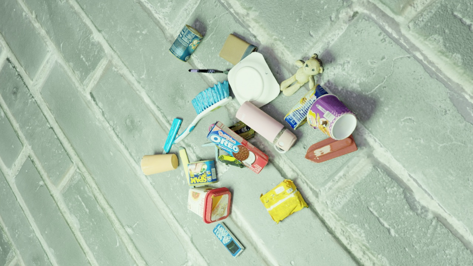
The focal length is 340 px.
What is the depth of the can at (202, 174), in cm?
120.5
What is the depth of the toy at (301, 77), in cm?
101.5
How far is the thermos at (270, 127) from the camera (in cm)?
106.7
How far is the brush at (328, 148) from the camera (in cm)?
97.9
